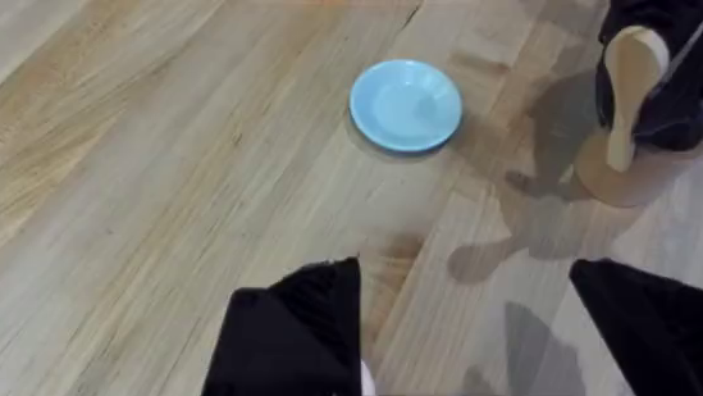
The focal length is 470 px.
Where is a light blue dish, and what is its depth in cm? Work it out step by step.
Pixel: (406, 100)
Edges: (350, 106), (461, 106)
Apparent size = 461 - 350 = 111 px
Actual size ~ 7.9 cm
Distance from the camera = focal length * actual size / apparent size = 470 * 7.9 / 111 = 33.5 cm
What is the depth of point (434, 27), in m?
0.375
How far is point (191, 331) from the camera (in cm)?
27.2
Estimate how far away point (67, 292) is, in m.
0.277
